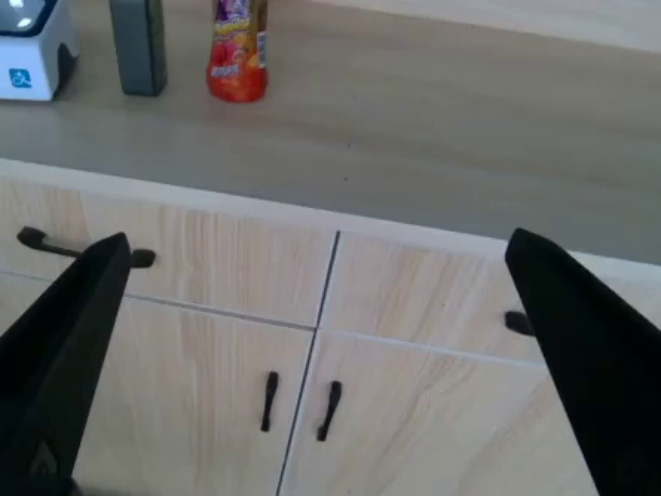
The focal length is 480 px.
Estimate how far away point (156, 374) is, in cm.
60.6
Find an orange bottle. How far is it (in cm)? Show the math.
Position in the image: (236, 52)
Edge pixels: (211, 50), (265, 51)
Span in pixels = sqrt((265 - 211)^2 + (51 - 50)^2) = 54 px
Physical span ≈ 5.1 cm
Depth = focal length * physical span / span in pixels = 480 * 5.1 / 54 = 45.3 cm
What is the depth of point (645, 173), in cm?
47.0
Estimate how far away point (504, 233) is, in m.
0.390
